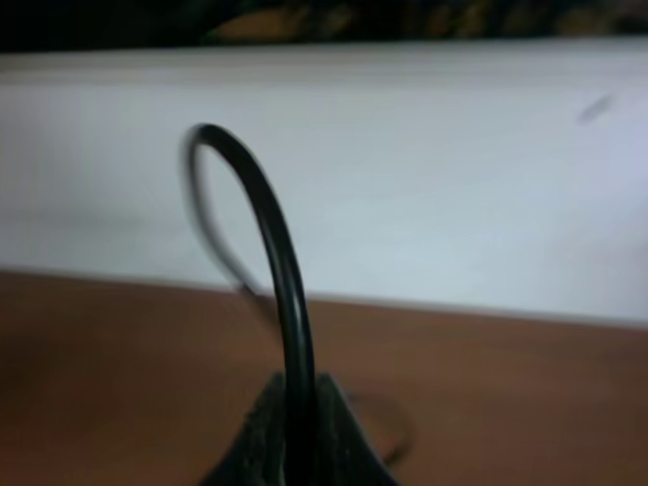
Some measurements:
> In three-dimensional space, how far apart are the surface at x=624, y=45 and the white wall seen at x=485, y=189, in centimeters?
21.5
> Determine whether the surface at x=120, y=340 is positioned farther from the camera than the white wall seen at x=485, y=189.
Yes
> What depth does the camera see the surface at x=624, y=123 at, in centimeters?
52.3
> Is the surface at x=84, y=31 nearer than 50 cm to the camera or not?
No
